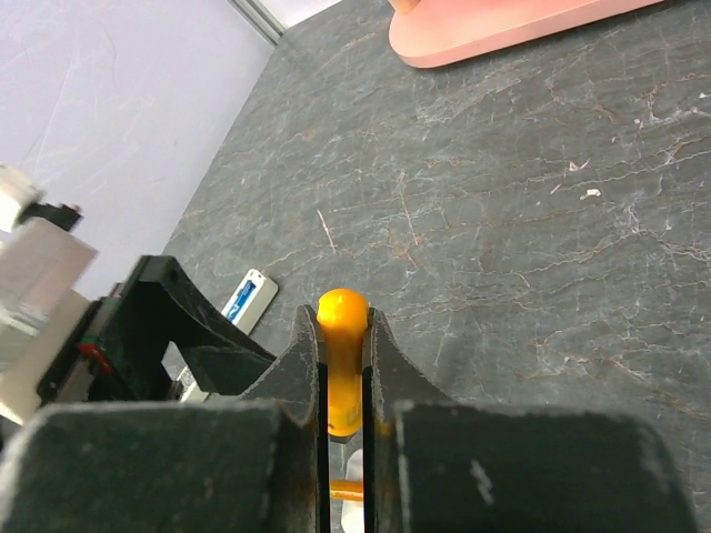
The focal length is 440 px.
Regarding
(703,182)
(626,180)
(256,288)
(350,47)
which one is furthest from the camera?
(350,47)

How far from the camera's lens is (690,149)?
9.03 inches

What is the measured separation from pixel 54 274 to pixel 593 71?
1.090 ft

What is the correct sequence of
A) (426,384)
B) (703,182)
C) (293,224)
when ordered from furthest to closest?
(293,224) → (703,182) → (426,384)

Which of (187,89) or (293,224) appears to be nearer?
(293,224)

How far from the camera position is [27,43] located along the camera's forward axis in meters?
0.590

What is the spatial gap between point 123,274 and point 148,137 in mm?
229

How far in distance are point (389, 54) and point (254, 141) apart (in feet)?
0.779

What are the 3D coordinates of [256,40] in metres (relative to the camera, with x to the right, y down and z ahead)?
(-0.184, -0.428, 0.814)

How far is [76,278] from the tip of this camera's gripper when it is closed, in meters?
0.094

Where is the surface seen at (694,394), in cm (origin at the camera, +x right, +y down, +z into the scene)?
(14.6, 5.4, 18.3)

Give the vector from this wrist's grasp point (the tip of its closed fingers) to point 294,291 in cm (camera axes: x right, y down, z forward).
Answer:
(-5.2, 0.4, 25.2)

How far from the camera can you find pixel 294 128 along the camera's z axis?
559mm

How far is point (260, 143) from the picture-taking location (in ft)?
2.003

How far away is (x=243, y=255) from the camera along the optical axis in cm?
49.4

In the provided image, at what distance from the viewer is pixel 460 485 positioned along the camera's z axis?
3.1 centimetres

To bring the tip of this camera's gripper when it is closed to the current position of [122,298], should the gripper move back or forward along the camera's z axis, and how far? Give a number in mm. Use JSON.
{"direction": "forward", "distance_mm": 52}

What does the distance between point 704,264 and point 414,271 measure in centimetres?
16.7

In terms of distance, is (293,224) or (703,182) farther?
(293,224)

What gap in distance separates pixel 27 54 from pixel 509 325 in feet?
2.347

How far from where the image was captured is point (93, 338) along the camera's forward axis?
0.603 ft

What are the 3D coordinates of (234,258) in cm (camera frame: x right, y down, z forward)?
(-13.8, -1.0, 50.5)

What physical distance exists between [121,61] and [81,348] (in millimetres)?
649

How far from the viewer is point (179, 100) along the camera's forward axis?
0.732 metres

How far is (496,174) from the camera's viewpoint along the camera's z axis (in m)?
0.309

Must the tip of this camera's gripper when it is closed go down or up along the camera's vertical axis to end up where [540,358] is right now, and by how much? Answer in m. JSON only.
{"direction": "down", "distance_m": 0.031}
